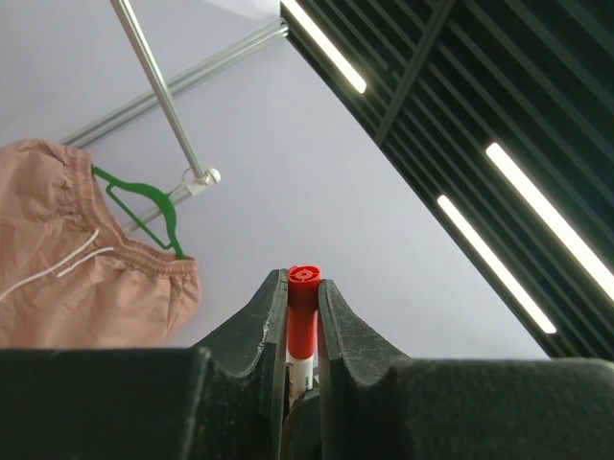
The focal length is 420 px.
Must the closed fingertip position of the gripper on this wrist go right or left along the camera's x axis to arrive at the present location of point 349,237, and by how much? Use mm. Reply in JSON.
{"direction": "right", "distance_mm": 96}

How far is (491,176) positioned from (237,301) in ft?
8.749

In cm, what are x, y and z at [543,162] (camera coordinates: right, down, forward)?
(152.5, -43.6, 266.5)

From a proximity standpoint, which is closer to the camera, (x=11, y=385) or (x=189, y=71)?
(x=11, y=385)

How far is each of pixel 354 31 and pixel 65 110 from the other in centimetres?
299.0

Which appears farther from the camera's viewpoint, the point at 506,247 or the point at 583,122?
the point at 506,247

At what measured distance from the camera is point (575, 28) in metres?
2.172

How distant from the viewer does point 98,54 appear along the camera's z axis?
2.556ft

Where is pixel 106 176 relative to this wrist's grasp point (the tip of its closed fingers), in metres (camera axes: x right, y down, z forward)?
(-0.326, -0.107, 0.526)

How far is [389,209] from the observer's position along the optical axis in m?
0.953

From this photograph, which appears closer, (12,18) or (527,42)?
(12,18)

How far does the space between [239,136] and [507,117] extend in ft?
7.606

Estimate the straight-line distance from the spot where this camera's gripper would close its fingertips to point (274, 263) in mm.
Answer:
748

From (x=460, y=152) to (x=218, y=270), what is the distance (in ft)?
8.930

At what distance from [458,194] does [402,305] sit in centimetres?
273.2

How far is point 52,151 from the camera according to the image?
0.618 meters

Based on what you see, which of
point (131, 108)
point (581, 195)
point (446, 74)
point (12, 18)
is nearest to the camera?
point (12, 18)

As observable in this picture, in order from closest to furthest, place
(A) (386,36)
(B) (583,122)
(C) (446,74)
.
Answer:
(B) (583,122) → (C) (446,74) → (A) (386,36)

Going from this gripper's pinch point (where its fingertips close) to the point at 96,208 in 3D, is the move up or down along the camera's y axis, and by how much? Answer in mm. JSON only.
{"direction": "up", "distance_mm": 55}

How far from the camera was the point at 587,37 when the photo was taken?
214.9cm

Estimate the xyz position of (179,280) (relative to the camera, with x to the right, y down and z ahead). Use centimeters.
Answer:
(-23.5, 9.3, 76.3)

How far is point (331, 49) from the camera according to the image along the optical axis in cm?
362.5

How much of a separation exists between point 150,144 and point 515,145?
254.5cm

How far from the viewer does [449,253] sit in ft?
3.056

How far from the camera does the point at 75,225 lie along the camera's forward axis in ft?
2.152

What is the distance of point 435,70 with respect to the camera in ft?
9.540

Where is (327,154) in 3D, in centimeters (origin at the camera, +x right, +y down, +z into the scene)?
(4.9, -17.8, 98.5)
